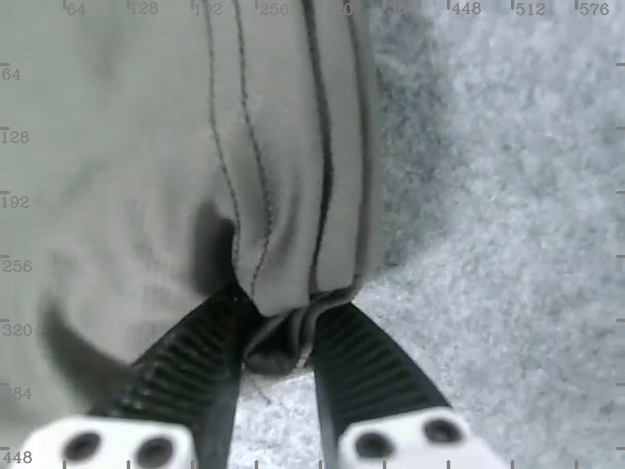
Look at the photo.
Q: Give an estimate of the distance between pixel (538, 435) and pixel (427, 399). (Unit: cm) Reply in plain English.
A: Going straight from pixel (538, 435) to pixel (427, 399) covers 7.7 cm.
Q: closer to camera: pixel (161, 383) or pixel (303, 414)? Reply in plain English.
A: Of pixel (303, 414) and pixel (161, 383), the one nearer the lens is pixel (161, 383).
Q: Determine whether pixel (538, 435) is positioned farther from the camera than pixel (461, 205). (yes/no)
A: yes
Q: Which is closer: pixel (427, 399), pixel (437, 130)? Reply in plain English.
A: Comparing pixel (427, 399) and pixel (437, 130), the smaller distance from the camera belongs to pixel (427, 399).
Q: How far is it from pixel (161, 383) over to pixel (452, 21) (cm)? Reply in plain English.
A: The straight-line distance between pixel (161, 383) and pixel (452, 21) is 9.8 cm.
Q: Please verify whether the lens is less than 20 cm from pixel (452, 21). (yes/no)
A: yes
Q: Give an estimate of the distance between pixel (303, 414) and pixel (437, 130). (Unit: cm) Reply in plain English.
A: The distance of pixel (303, 414) from pixel (437, 130) is about 9.5 cm.
